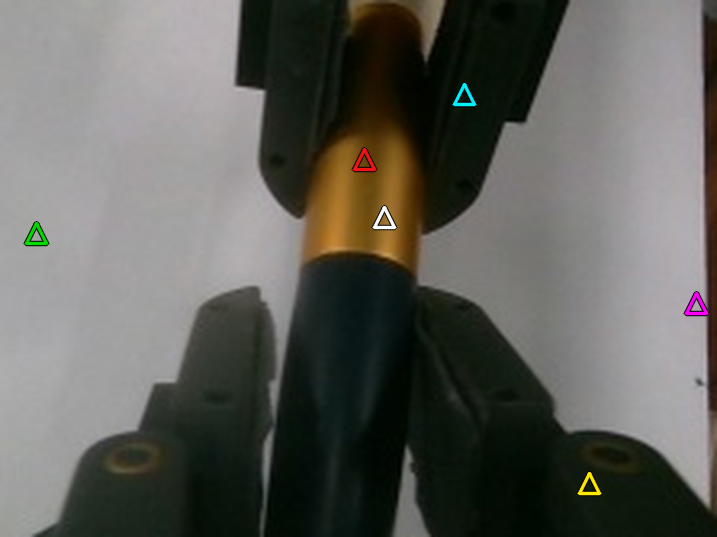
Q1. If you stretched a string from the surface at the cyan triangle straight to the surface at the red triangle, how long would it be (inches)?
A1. I'd say 0.7 in.

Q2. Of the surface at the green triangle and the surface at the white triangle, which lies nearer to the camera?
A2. Looks like the surface at the white triangle.

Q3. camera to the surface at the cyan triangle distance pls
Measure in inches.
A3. Maybe 4.0 in.

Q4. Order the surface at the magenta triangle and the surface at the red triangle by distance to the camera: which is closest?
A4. The surface at the red triangle sits closer.

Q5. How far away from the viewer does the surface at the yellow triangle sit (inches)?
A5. Roughly 2.6 in from the viewpoint.

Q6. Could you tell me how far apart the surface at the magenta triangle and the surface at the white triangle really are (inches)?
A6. approx 5.1 in

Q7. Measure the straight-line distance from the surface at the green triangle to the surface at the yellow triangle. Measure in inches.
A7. roughly 5.2 in

